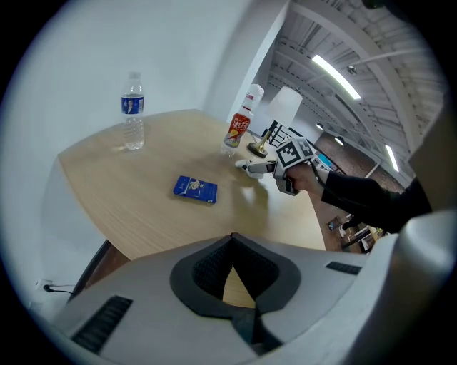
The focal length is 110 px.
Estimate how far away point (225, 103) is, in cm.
104.5
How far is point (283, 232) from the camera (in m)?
0.280
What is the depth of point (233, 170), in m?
0.391
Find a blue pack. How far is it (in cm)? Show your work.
Position in the image: (194, 189)
Edges: (175, 184), (216, 194)
Span in pixels = √((216 − 175)² + (194 − 184)²) = 42 px
Actual span ≈ 10.5 cm
Depth = focal length × actual span ÷ span in pixels = 110 × 10.5 ÷ 42 = 27.5 cm
